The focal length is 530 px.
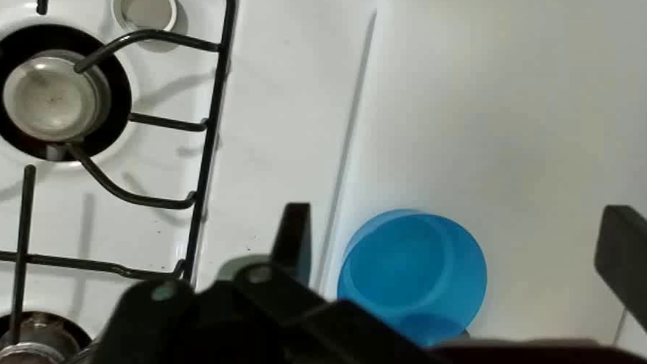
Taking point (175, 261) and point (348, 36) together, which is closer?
point (348, 36)

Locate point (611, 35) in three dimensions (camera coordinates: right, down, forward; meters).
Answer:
(0.239, -0.122, 0.428)

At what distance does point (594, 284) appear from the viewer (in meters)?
0.488

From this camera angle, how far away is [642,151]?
45.9 cm

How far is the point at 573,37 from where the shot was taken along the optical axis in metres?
0.424

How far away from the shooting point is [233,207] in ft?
1.403

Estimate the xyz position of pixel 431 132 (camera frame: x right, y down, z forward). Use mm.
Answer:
(88, -41, 428)

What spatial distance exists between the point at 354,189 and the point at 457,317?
138 mm

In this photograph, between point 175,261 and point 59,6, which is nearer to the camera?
point 59,6

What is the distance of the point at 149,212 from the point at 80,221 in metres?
0.052

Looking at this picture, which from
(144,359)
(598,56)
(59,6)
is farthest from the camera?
(598,56)

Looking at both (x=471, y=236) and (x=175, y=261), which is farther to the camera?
(x=175, y=261)

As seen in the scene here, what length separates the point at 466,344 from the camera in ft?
0.321

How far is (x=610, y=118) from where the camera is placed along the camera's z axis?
0.446m

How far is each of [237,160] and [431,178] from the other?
15.8 cm

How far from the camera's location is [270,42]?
1.330 feet

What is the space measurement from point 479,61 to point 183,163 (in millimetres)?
249

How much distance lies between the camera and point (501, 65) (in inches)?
16.60

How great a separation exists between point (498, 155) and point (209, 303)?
0.371 metres

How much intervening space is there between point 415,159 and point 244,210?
144mm

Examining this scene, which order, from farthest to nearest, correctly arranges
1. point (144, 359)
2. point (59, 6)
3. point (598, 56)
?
point (598, 56), point (59, 6), point (144, 359)

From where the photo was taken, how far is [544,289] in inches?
18.93

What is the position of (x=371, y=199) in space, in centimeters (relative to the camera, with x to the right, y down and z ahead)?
(4.0, 1.4, 43.6)
